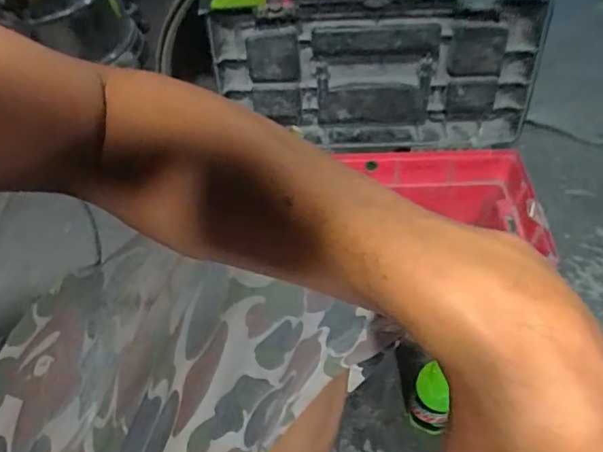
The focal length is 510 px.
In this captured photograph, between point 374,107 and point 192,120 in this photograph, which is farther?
point 374,107

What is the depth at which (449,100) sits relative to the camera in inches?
27.36

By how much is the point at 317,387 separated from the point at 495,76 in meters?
0.521

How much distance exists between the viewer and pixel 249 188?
202 millimetres

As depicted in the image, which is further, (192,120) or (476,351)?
(192,120)

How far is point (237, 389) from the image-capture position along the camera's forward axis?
26.3 centimetres

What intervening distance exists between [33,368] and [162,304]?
85 millimetres

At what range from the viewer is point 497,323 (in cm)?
13.9

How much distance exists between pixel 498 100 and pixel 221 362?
1.958 feet

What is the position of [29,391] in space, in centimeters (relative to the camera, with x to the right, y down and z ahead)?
(-14.4, 8.8, 27.1)

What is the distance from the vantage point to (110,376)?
9.77 inches

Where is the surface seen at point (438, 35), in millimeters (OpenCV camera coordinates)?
(174, -242, 638)

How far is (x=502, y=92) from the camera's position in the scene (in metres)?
0.687

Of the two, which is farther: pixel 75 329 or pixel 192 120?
pixel 75 329

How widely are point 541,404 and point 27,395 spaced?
0.831 feet

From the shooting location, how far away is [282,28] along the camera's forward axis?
0.655 metres

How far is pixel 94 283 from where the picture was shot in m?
0.300

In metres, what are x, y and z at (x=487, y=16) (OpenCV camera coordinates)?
(0.223, -0.252, 0.604)

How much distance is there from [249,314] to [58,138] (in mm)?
121

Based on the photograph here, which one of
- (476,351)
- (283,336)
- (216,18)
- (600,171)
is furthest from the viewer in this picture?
(600,171)

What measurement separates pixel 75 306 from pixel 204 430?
0.110 m

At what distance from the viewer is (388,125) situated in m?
0.734

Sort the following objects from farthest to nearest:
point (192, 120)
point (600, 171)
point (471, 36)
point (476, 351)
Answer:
point (600, 171)
point (471, 36)
point (192, 120)
point (476, 351)
